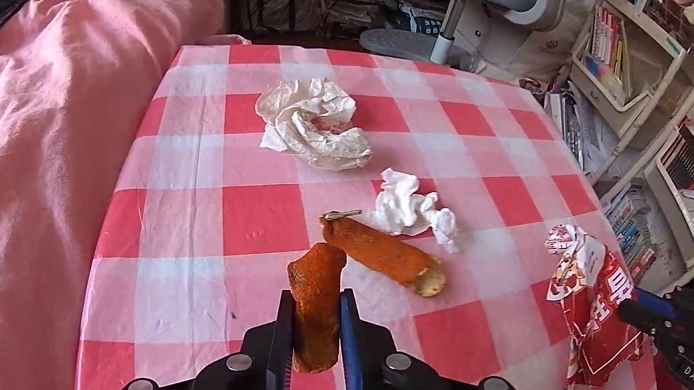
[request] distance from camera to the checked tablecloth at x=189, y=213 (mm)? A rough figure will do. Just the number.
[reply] 208
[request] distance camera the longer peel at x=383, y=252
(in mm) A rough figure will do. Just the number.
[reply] 196
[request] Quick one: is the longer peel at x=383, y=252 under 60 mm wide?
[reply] yes
